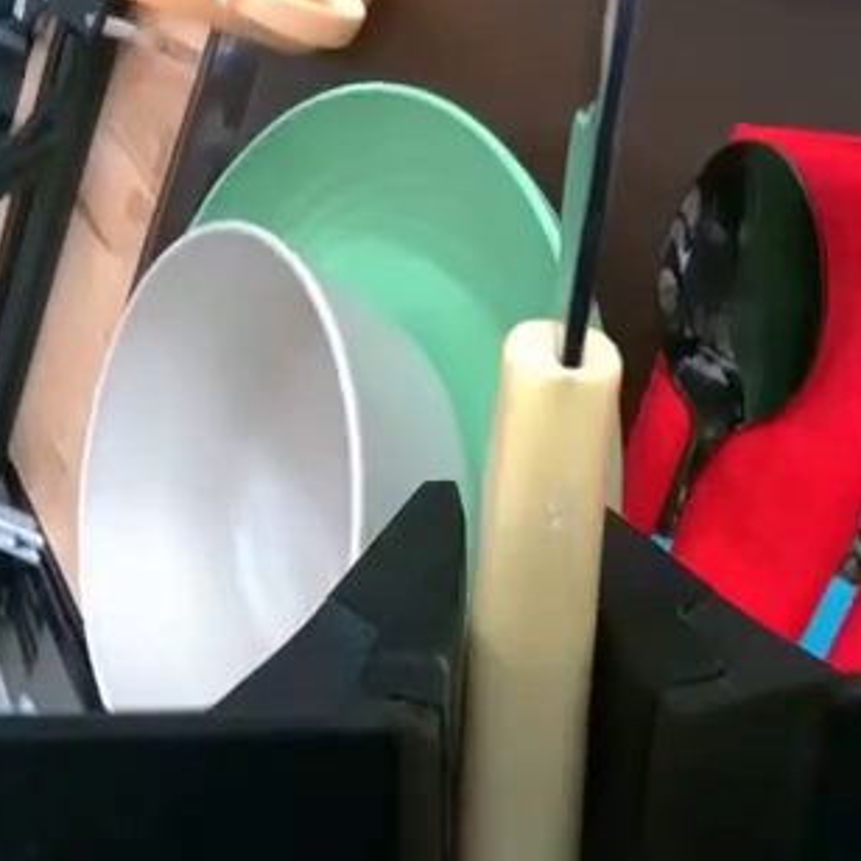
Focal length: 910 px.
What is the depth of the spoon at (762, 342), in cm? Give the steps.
True size ≈ 3.2 cm
Opposite edges: (665, 341), (816, 343)
Apparent size = sqrt((816 - 665)^2 + (343 - 341)^2) = 151 px
Distance from the camera = focal length * true size / apparent size = 910 * 3.2 / 151 = 19.3 cm
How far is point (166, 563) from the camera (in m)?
0.336
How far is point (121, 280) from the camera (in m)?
0.524
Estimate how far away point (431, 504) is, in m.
0.096
